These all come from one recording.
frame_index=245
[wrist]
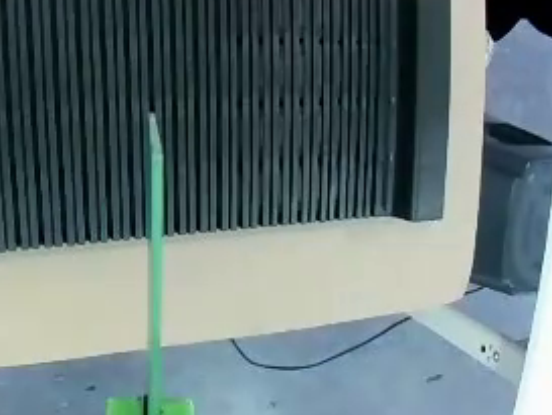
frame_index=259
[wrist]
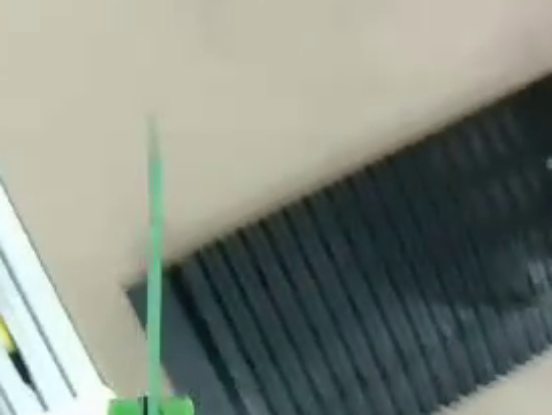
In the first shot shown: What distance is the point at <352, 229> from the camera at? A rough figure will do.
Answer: 58 cm
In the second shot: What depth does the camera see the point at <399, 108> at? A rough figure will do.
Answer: 50 cm
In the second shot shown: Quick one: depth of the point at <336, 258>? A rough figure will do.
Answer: 48 cm
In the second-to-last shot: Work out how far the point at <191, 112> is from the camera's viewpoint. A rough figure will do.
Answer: 49 cm
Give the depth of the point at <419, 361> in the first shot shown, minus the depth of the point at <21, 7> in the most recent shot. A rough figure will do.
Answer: 139 cm
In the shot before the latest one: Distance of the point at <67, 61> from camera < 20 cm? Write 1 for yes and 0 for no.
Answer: 0
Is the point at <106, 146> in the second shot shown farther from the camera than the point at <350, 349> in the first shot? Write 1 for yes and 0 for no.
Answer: 0
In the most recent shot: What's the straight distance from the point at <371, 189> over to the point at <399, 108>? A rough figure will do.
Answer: 7 cm
